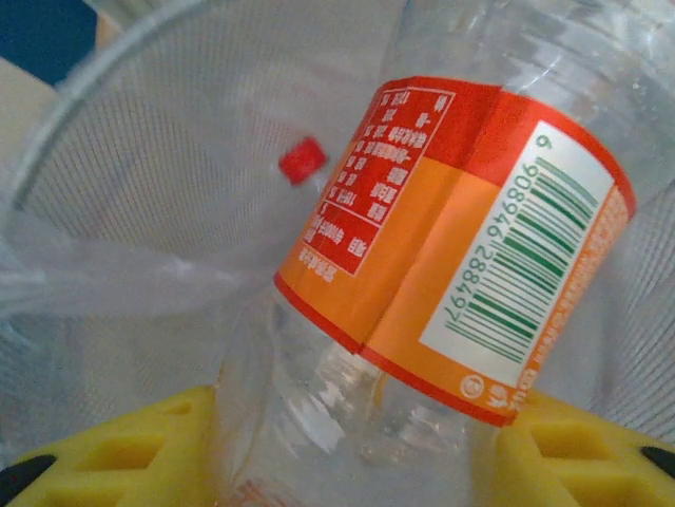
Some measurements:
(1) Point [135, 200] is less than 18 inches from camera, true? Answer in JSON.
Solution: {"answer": true}
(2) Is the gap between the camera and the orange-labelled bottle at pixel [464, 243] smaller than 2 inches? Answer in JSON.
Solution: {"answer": false}
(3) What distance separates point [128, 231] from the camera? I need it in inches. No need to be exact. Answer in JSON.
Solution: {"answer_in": 7}
